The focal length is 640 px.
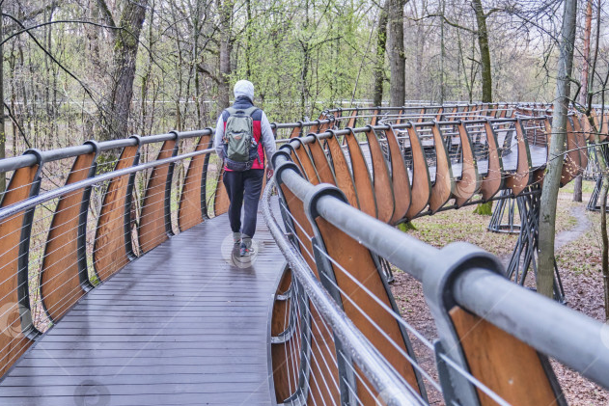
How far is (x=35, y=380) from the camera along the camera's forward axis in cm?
349

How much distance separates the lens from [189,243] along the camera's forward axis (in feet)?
24.0

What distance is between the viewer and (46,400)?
3.26m

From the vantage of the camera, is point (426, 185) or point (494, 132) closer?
point (426, 185)

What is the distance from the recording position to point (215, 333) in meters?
4.34

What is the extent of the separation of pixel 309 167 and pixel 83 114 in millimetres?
11052

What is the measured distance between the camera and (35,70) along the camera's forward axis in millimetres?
19652

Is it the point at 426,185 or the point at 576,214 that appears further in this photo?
the point at 576,214

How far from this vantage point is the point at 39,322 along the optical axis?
5.11m

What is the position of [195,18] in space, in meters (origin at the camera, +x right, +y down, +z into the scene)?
(-2.66, -4.49, 15.35)

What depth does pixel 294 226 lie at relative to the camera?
9.81 feet

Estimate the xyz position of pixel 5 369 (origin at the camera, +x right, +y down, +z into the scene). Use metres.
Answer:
(-1.79, 1.00, 3.78)

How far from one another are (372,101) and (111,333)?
1074 inches

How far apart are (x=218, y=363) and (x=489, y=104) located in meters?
21.6

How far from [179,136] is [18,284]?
9.78 feet

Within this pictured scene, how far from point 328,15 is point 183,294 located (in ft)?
61.5

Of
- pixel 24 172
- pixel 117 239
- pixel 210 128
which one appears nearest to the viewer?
pixel 24 172

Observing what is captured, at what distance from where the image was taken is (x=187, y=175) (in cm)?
803

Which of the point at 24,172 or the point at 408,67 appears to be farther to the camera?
the point at 408,67

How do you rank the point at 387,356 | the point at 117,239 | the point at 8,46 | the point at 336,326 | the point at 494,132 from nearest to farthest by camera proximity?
the point at 336,326
the point at 387,356
the point at 117,239
the point at 494,132
the point at 8,46

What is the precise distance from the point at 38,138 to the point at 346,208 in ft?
63.1

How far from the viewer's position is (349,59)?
25520 millimetres

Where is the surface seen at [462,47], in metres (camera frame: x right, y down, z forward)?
(9.80, -9.63, 39.36)
